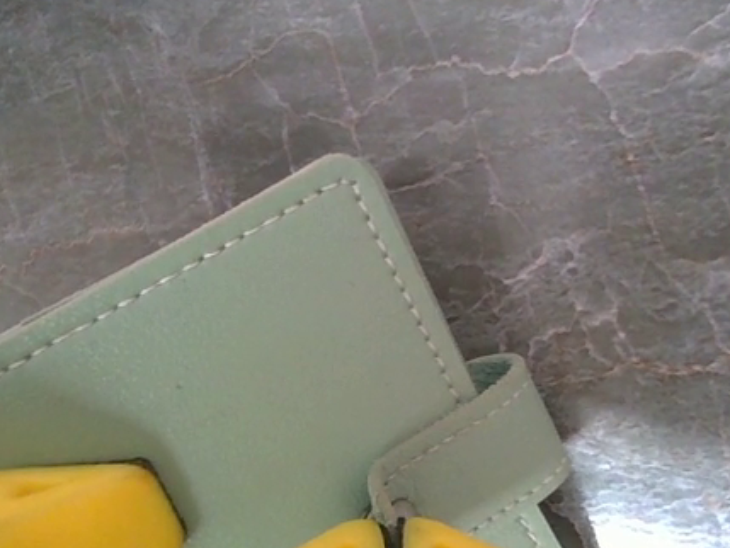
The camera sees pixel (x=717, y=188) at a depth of 0.10 m.
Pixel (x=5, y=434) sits 0.09 m from the camera.
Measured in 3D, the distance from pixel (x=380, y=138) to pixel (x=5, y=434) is 0.08 m.
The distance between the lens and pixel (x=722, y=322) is 0.10 m.
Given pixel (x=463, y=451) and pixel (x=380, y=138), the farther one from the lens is pixel (x=380, y=138).
